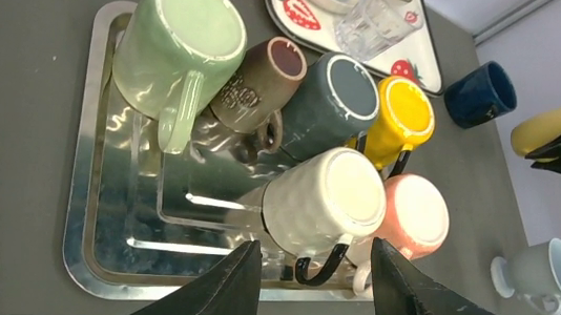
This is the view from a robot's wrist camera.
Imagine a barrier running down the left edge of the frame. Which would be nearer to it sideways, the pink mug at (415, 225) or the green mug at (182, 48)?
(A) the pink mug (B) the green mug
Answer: B
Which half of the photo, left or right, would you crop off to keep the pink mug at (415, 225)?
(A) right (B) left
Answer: B
